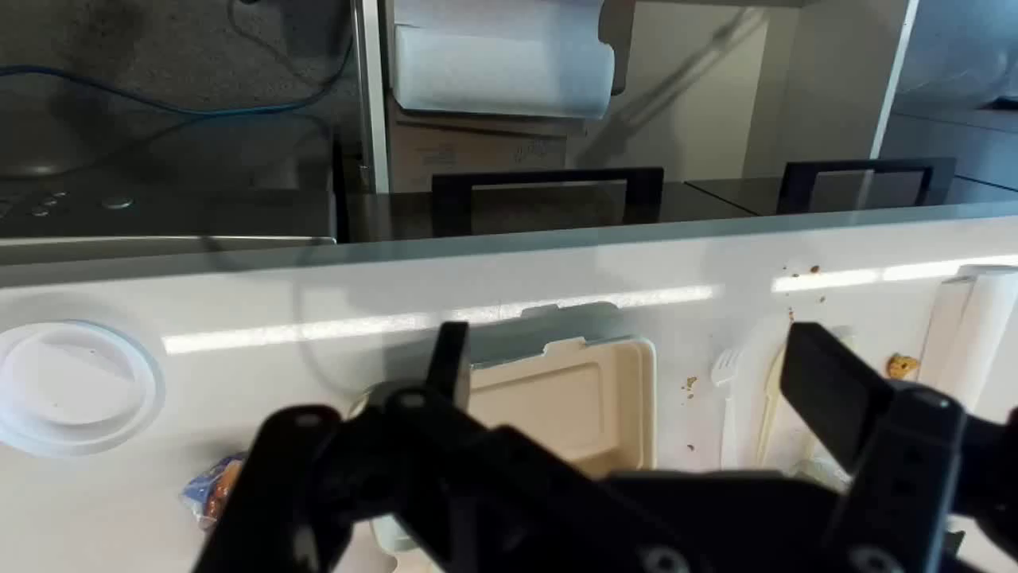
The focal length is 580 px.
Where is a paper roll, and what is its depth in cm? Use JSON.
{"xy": [501, 72], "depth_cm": 63.7}
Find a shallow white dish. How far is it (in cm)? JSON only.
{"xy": [71, 382], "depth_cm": 35.6}
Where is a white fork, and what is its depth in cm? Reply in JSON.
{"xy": [725, 374], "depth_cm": 50.8}
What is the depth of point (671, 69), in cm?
89.1
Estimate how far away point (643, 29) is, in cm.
85.6
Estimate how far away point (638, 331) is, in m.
0.463
